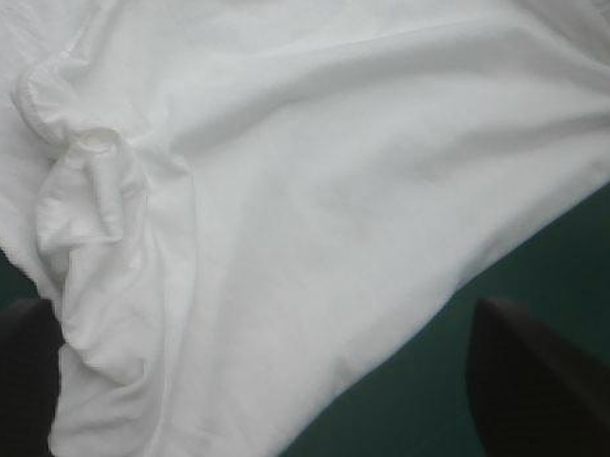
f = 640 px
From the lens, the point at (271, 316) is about 348 mm away.
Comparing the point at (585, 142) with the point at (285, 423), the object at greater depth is the point at (585, 142).
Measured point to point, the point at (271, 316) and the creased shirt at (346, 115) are 123 mm apart.
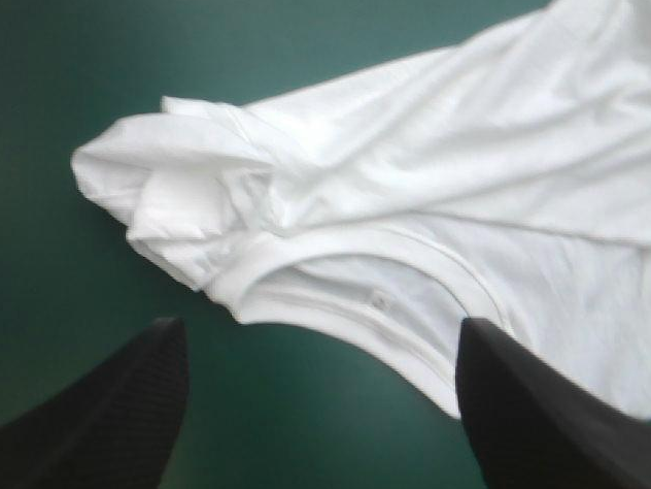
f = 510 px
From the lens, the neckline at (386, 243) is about 333 mm away.
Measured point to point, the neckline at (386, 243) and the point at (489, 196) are 77 mm apart.
